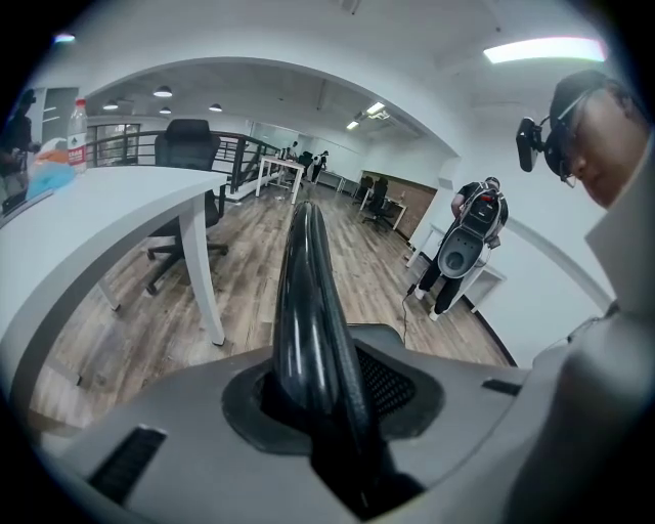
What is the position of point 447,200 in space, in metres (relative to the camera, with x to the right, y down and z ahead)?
(2.396, -1.315, 2.592)

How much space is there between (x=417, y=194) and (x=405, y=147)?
2.017 m

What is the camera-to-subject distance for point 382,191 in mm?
3431

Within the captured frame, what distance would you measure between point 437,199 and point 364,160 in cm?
414.3

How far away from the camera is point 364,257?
6.824 feet

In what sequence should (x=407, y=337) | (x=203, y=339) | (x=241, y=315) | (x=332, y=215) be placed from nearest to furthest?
1. (x=203, y=339)
2. (x=241, y=315)
3. (x=407, y=337)
4. (x=332, y=215)

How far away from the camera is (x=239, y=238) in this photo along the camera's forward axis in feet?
4.865

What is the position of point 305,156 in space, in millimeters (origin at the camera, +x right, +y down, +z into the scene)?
(-818, -3519, 4394)

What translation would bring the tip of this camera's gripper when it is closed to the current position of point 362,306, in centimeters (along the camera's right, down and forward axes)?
(26.5, 30.8, 116.4)

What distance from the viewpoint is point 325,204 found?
4043 mm

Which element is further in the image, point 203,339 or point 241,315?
point 241,315

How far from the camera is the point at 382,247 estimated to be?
2679mm

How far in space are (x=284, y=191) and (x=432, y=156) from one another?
13.078 feet

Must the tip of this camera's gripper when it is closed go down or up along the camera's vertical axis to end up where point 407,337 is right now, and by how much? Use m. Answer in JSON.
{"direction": "down", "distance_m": 0.554}

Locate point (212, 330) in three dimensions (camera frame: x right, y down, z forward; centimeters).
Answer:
(-57.3, 32.0, 60.9)

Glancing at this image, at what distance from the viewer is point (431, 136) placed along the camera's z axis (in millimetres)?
2070

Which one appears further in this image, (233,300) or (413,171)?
(413,171)

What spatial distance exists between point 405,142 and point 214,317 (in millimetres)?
6237

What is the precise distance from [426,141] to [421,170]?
0.970 metres

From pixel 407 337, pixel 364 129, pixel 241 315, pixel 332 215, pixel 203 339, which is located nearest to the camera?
pixel 203 339

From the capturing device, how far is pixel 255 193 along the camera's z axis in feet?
9.393

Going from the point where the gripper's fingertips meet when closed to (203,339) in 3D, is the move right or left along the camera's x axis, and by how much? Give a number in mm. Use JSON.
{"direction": "left", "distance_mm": 712}

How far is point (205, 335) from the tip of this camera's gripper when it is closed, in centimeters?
97.9

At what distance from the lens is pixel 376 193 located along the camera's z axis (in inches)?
136.07

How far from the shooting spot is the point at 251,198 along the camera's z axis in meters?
2.592

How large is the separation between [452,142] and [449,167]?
518 millimetres
